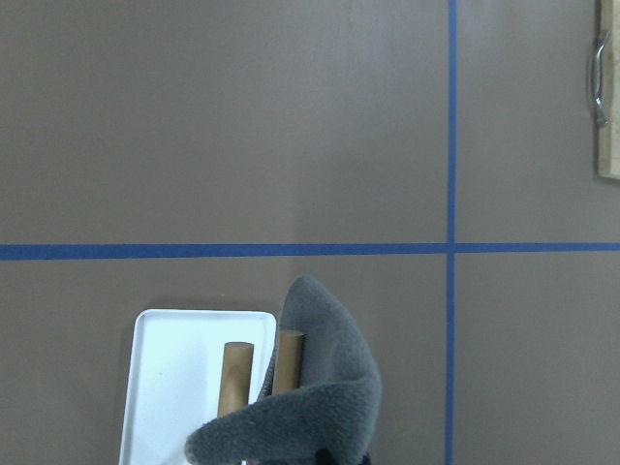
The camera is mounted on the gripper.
**Question:** So how far is the spot at (39, 343) from the spot at (602, 91)? [cm] Format: JSON
**Answer:** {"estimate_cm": 65.0}

**Question:** What's the camera depth reading for the spot at (199, 258)? [cm] Format: JSON
**Answer:** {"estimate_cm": 34.0}

**Question:** Farther one, the spot at (602, 91) or the spot at (452, 82)? Format: JSON
**Answer:** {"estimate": "spot at (602, 91)"}

**Question:** Find which of the spot at (39, 343) and the spot at (572, 443) lies farther from the camera. Format: JSON
**Answer:** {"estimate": "spot at (572, 443)"}

**Question:** Depth reading at the spot at (554, 222)? [cm] Format: JSON
**Answer:** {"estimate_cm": 52.1}

**Question:** From the camera, how far is the spot at (565, 378)? [cm] Format: JSON
**Answer:** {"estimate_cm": 52.9}

**Question:** how far between the spot at (452, 82) and the spot at (199, 258)
[cm] Format: JSON
**Answer:** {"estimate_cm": 30.6}

